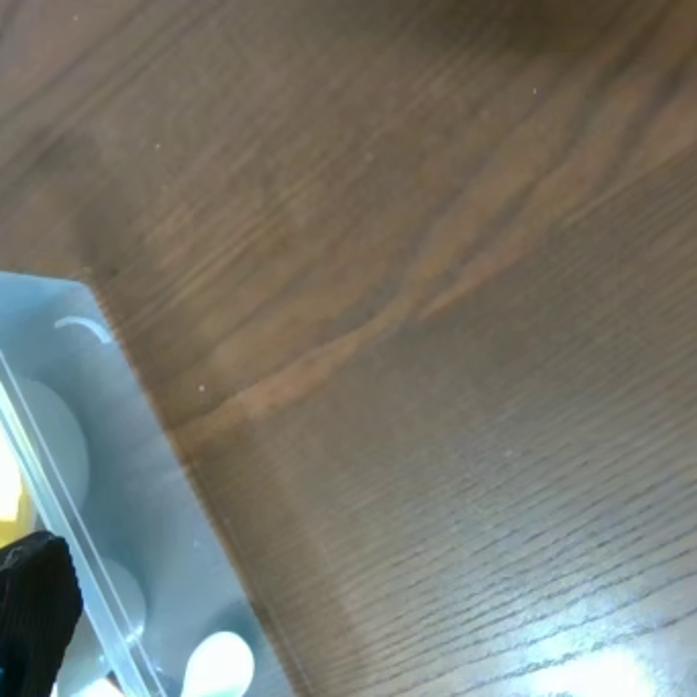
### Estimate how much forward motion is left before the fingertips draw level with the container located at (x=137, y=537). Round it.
21cm

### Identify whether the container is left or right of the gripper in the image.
left

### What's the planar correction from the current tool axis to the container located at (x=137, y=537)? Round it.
left by 14cm, then down by 17cm

